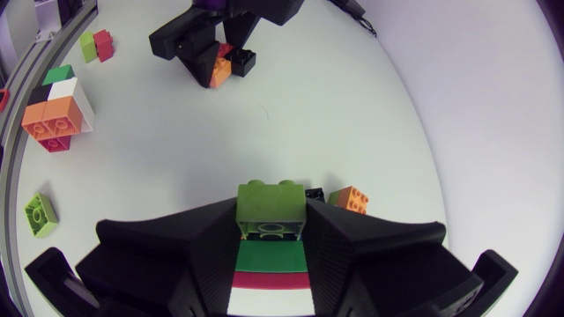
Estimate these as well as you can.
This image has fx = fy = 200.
[INFO] pixel (153, 121) depth value: 0.180m.
[INFO] pixel (271, 195) z distance from camera: 0.092m.
[INFO] pixel (150, 183) distance from lens: 0.157m.
[INFO] the loose orange brick near (350, 199) distance to camera: 0.204m.
